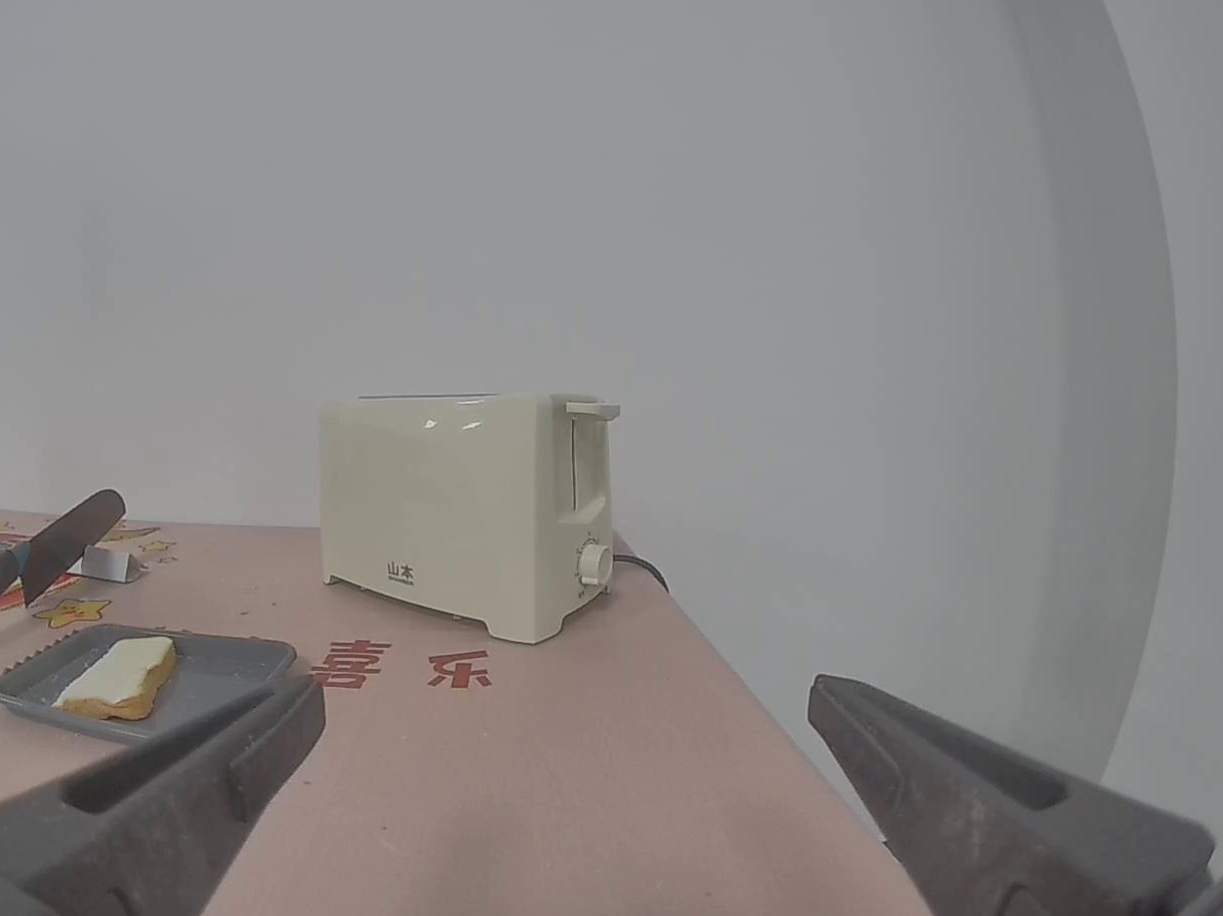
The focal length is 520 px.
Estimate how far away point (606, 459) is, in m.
0.41
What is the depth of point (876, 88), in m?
0.68
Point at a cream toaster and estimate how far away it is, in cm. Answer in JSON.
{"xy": [458, 511], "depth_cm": 33.9}
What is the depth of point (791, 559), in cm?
68.8
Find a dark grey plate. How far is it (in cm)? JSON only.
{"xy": [208, 665], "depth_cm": 25.6}
